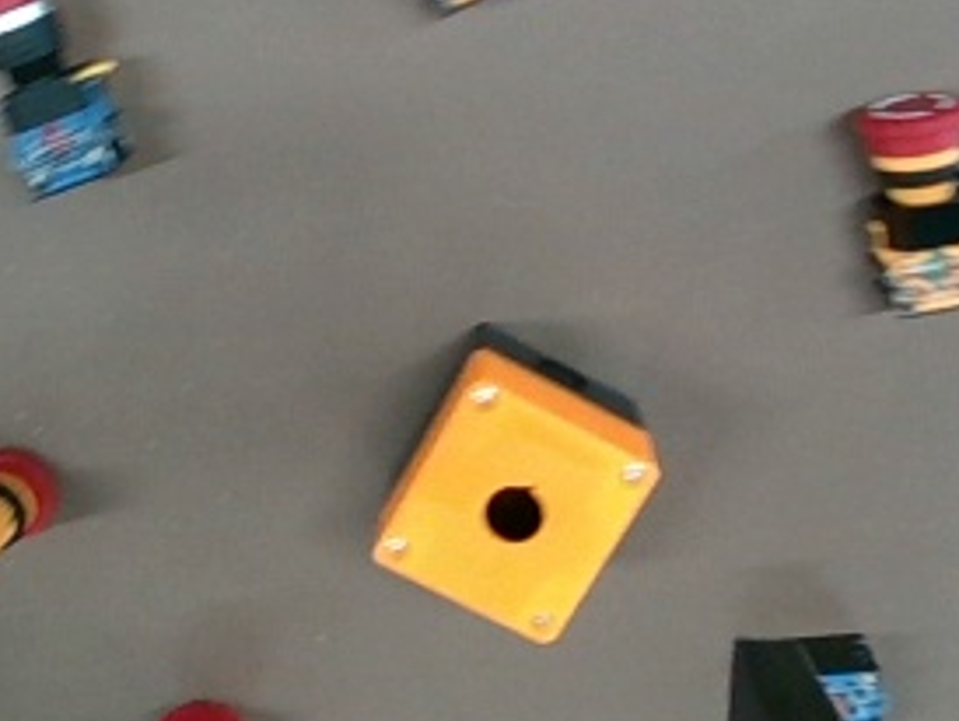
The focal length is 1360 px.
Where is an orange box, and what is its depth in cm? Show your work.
Location: (530, 470)
Edges: (420, 438), (620, 538)
Size in pixels = √((620 - 420)² + (538 - 438)²) = 224 px
True size ≈ 7.8 cm
Distance = focal length × true size / size in pixels = 1360 × 7.8 / 224 = 47.4 cm
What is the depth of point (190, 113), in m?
0.504
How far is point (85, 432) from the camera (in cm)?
53.6
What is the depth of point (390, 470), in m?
0.534
